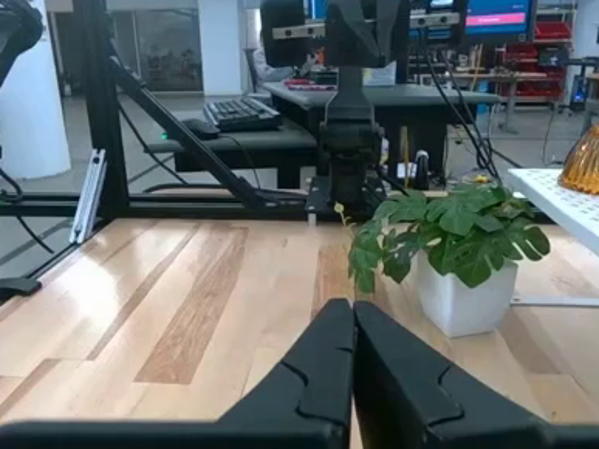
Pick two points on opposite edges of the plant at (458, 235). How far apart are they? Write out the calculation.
True size: about 15.7 cm
Edge pixels: (353, 240), (542, 232)
Size in the image = sqrt((542 - 353)^2 + (240 - 232)^2) = 189 px
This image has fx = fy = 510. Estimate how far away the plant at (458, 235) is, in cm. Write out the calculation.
Depth = focal length * true size / size in the image = 510 * 15.7 / 189 = 42.4 cm
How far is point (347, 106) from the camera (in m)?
0.713
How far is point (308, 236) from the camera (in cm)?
70.8
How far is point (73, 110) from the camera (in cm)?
460.5
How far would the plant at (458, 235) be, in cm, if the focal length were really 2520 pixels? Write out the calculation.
Depth = focal length * true size / size in the image = 2520 * 15.7 / 189 = 209.3 cm
